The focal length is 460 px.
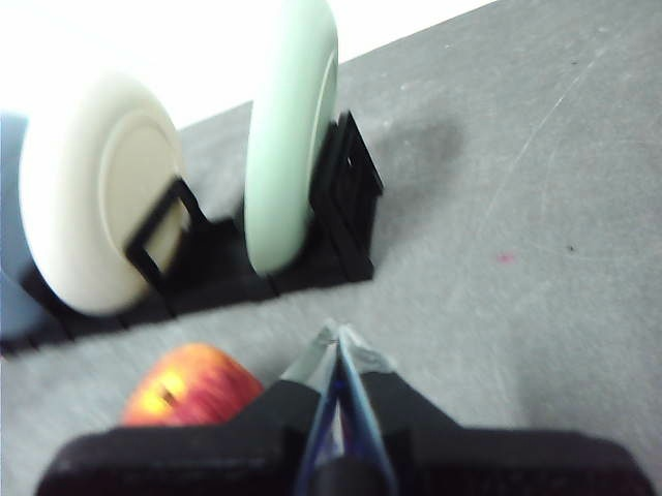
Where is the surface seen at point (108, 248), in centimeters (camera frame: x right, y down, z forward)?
(-16.8, 0.1, 34.1)

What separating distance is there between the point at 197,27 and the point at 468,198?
0.597m

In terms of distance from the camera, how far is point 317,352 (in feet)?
0.359

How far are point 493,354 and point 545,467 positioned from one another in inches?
8.12

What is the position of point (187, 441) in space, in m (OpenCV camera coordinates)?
(-0.018, 0.023, 0.055)

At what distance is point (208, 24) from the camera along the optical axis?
0.740 m

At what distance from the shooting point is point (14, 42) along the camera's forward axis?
0.796m

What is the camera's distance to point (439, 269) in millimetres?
313

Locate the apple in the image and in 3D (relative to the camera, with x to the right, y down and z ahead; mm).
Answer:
(191, 388), at (-74, 71, 234)

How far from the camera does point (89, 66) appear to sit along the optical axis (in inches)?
12.97

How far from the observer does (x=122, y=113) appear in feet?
1.134

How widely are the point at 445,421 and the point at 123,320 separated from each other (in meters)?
0.388

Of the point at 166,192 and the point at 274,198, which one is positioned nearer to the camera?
the point at 274,198

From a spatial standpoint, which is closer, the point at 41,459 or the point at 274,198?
the point at 274,198

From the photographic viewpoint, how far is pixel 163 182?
1.367 ft

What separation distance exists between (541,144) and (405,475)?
0.357 meters

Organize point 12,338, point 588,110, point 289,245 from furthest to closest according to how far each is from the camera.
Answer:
point 12,338 → point 588,110 → point 289,245

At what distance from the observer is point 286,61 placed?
0.242 m
